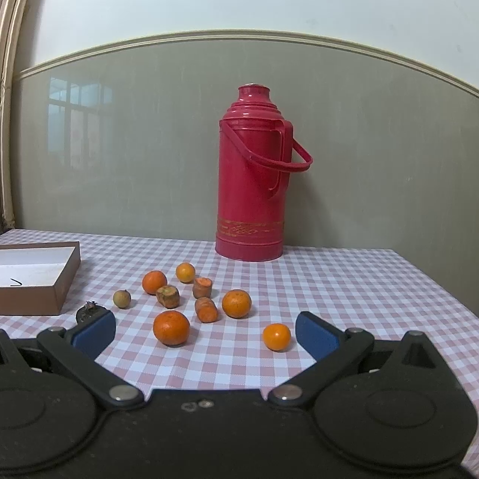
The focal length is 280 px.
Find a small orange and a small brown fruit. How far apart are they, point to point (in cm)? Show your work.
Small orange: pixel (237, 303), depth ~ 35.7 cm
Small brown fruit: pixel (168, 296), depth ~ 38.3 cm
Gap in the image plane ~ 9.2 cm
Depth gap = 38.3 - 35.7 = 2.6 cm
Distance = sqrt(gap in the image plane**2 + depth gap**2) = sqrt(9.2**2 + 2.6**2) = 9.6 cm
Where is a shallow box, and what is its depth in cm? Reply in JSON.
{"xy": [25, 279], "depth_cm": 43.9}
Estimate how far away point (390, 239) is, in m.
0.654
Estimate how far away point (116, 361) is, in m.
0.273
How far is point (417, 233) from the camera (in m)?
0.634
